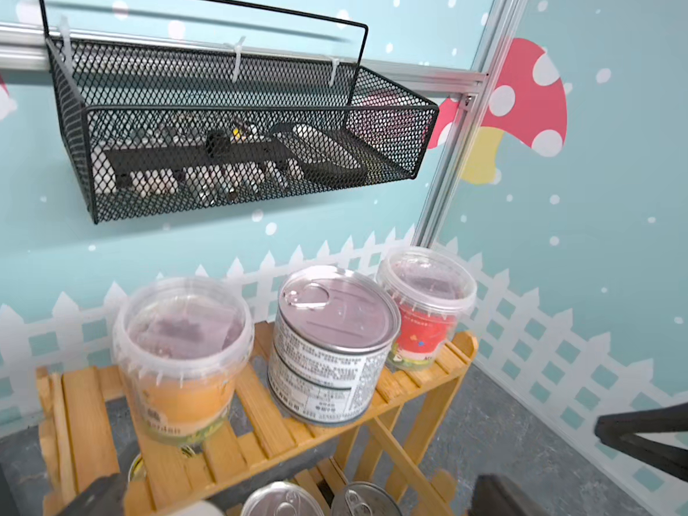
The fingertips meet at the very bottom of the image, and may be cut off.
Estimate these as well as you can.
Question: Is the orange tub at pixel x=179, y=358 less than 200 mm from the gripper's fingertips?
Answer: yes

Question: Is the target, the labelled tin at pixel x=328, y=347, left or right of where the fingers are?
Answer: right

Question: Robot self-check: advance 46 mm in gripper direction; still short of the labelled tin at pixel x=328, y=347?
Answer: yes

